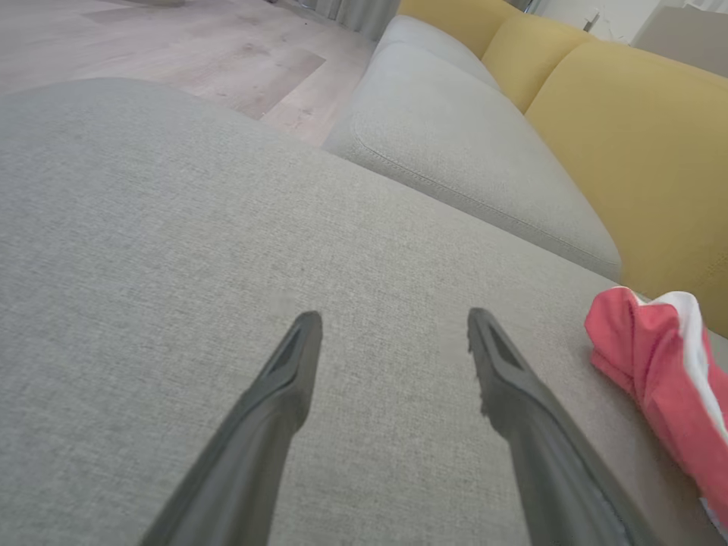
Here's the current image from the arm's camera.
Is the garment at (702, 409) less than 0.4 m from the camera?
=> yes
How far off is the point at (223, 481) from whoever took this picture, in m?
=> It's roughly 0.059 m from the lens.
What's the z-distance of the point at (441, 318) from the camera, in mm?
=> It's 237 mm away.
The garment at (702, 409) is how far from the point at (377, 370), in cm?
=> roughly 18.3 cm
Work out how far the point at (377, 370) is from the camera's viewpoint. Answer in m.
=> It's 0.191 m away.
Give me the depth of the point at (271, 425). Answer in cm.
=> It's about 7.2 cm away.
